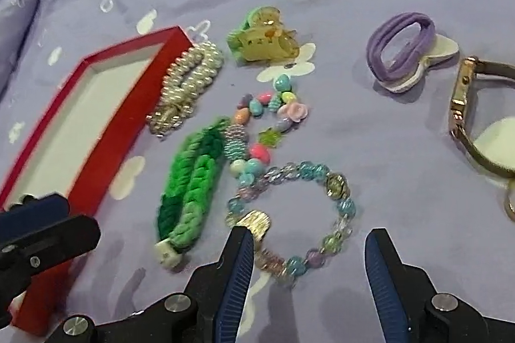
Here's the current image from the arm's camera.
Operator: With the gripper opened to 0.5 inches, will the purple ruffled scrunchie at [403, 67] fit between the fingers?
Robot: No.
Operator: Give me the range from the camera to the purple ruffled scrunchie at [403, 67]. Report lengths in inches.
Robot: I'd say 7.0 inches.
